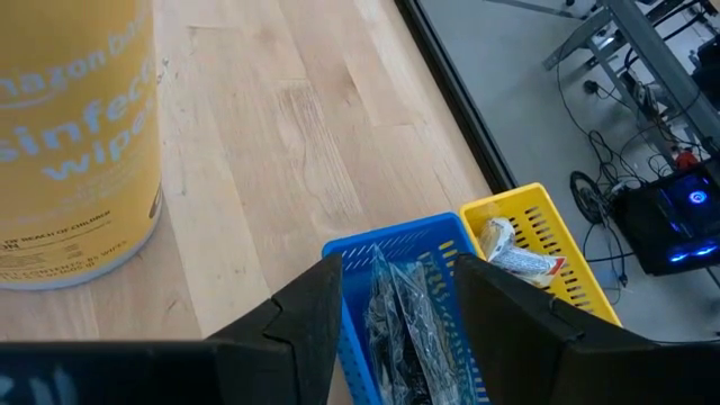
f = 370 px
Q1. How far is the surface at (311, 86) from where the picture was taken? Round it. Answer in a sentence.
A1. From the viewpoint of this photo, the surface at (311, 86) is 33 cm away.

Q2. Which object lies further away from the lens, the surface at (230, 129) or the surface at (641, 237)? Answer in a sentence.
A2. Between the surface at (230, 129) and the surface at (641, 237), the more distant from the lens is the surface at (641, 237).

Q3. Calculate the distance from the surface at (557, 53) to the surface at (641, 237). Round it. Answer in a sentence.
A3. The distance of the surface at (557, 53) from the surface at (641, 237) is about 130 cm.

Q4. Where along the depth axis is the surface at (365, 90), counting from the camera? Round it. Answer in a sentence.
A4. The photo places the surface at (365, 90) at a depth of 36 cm.

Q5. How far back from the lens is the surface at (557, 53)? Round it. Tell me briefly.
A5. The depth of the surface at (557, 53) is 241 cm.

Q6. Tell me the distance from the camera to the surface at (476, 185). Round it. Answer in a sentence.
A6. From the lens, the surface at (476, 185) is about 37 cm away.

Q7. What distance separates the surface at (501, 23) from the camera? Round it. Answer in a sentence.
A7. In camera coordinates, the surface at (501, 23) has a depth of 243 cm.

